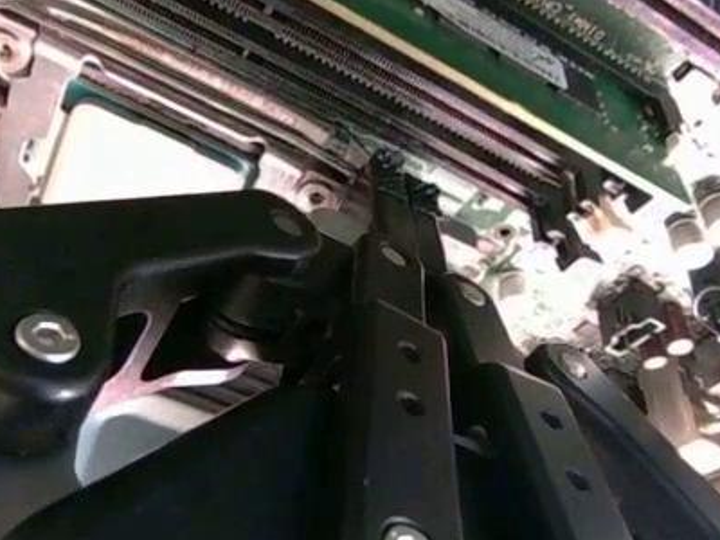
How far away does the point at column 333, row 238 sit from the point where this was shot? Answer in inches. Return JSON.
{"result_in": 5}
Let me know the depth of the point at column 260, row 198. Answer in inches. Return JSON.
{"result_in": 5}
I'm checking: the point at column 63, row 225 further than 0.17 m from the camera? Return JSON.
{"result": false}
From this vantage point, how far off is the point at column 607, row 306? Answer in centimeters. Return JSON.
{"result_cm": 18}
